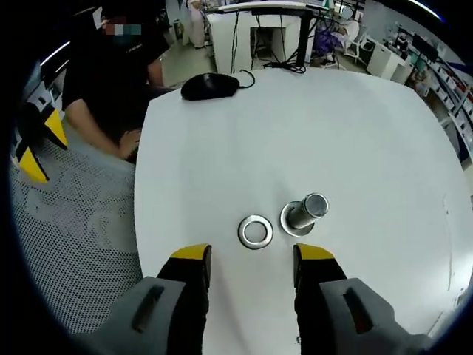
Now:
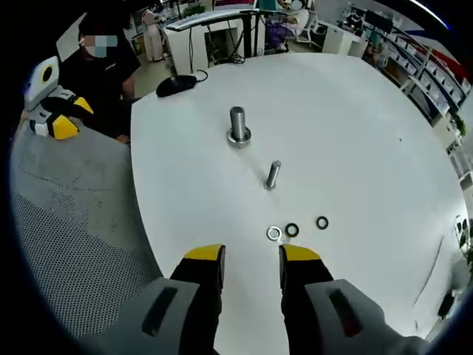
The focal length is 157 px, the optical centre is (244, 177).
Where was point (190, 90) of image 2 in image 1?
[227, 98]
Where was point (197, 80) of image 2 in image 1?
[240, 86]
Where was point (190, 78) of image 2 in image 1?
[230, 79]
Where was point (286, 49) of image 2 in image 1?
[332, 61]
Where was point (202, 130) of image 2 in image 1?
[239, 179]
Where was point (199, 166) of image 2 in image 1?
[228, 244]
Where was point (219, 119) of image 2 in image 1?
[267, 165]
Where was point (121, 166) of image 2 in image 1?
[121, 197]
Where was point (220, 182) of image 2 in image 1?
[254, 277]
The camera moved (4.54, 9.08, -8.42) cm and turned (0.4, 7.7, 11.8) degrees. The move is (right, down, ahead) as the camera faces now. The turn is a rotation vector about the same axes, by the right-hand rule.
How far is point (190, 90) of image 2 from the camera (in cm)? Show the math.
Same point in image 1: (227, 98)
Lens distortion: too large to triangulate
Estimated depth ≈ 32.6 cm
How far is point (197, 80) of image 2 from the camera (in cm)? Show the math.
Same point in image 1: (240, 86)
Lens distortion: too large to triangulate
Estimated depth ≈ 34.1 cm
